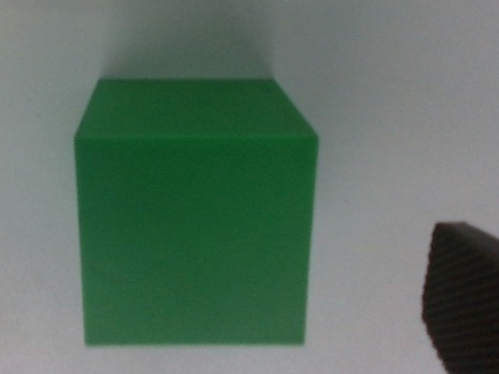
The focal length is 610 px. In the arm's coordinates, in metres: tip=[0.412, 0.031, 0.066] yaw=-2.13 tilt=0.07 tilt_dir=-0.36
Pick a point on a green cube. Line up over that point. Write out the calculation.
Green cube: pixel (197, 213)
Going straight down, the gripper lands at: (182, 243)
Error right in the image ≈ 0.003 m
Error up in the image ≈ 0.007 m
Image right, in the arm's axes = (cos(yaw), sin(yaw)) = (cos(-2.13), sin(-2.13)) = (-0.531, -0.848)
Image up, in the arm's axes = (-sin(yaw), cos(yaw)) = (0.848, -0.531)
Move = error right · image right + error up · image up = 0.003 · (-0.531, -0.848) + 0.007 · (0.848, -0.531) = (0.004, -0.006) m
Target = tip + move = (0.412, 0.031) + (0.004, -0.006) = (0.416, 0.025) m
Length of the move = √(0.004² + (-0.006)²) = 0.007 m
Lined up already (within 0.02 m)? 0.007 < 0.02, so yes
